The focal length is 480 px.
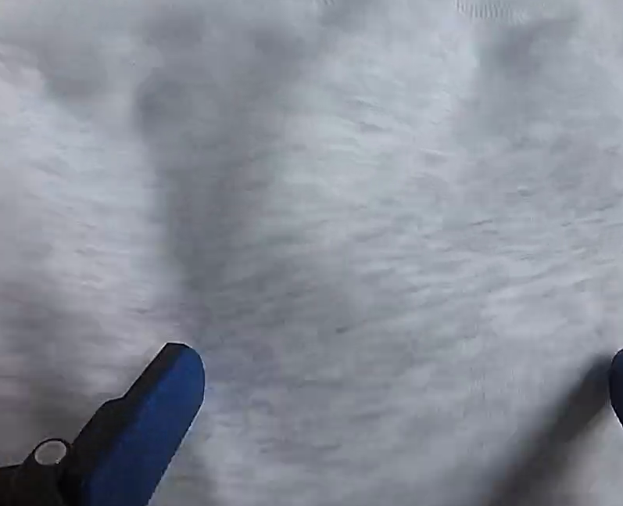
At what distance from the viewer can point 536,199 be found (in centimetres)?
14.8

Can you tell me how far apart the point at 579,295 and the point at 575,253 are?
0.014 meters

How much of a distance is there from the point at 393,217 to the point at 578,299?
6.6 cm

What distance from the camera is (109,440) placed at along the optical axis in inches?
3.56

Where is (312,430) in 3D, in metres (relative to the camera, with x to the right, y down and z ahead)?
(-0.001, 0.047, 0.122)

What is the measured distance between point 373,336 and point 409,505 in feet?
0.157

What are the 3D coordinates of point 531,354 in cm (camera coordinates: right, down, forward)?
(6.4, 3.1, 13.1)

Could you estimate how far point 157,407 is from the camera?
107mm

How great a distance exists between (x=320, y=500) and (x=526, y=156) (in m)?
0.126

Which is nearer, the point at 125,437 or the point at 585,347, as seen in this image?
the point at 125,437

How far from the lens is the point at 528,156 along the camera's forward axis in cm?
15.1

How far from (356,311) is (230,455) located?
5.2cm

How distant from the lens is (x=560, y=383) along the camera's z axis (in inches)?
5.05

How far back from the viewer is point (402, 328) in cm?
13.1

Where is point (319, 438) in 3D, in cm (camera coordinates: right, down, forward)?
(0.1, 4.8, 12.1)

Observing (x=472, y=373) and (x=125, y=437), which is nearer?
(x=125, y=437)

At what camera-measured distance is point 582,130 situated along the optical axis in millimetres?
155

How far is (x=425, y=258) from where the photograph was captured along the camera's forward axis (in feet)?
0.453

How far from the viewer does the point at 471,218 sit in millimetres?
144
